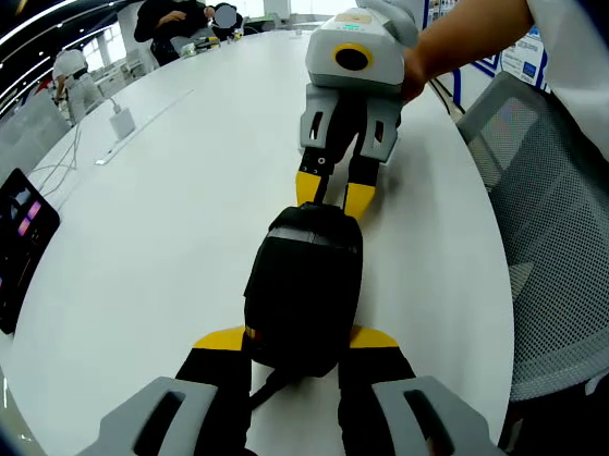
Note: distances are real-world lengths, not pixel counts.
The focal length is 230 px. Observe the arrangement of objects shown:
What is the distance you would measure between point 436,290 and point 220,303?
0.167m

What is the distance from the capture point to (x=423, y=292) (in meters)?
0.157

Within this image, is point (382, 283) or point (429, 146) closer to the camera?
point (382, 283)

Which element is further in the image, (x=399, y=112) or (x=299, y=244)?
(x=399, y=112)

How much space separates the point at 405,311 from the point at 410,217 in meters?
0.092

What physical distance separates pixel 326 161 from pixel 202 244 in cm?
12.7

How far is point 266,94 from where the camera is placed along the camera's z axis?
0.380 meters

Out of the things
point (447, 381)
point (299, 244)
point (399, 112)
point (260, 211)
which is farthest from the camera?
point (260, 211)

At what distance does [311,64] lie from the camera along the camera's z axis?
137 mm

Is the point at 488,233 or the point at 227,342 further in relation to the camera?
the point at 488,233

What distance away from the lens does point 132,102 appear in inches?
18.45

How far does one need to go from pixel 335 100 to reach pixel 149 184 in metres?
0.233

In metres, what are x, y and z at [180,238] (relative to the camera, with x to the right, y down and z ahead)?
(-0.113, 0.010, 0.189)

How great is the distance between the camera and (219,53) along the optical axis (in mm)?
762

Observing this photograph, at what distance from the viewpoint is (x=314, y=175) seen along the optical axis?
0.183 meters

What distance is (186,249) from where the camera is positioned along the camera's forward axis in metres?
0.182

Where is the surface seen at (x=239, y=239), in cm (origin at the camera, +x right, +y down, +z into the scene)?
(-5.5, 1.0, 18.8)

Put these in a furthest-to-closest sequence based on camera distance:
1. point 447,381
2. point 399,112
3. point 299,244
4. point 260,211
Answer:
1. point 260,211
2. point 399,112
3. point 447,381
4. point 299,244

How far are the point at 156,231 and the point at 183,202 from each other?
4.2cm

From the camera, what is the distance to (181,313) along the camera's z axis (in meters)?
0.148

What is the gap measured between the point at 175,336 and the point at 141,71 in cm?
543.4

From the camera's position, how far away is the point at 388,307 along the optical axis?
152 millimetres

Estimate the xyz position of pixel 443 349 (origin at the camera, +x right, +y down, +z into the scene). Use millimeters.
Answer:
(102, 90, 128)
